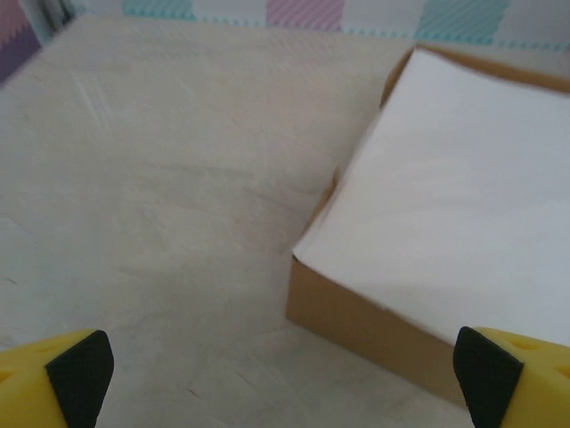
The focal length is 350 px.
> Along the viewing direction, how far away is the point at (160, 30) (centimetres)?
37 centimetres
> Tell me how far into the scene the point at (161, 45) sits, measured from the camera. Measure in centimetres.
35 centimetres
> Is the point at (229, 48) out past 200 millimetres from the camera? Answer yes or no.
yes
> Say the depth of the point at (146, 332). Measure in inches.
7 inches
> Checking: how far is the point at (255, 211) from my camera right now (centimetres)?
22 centimetres
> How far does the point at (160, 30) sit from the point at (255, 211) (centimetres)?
27 centimetres
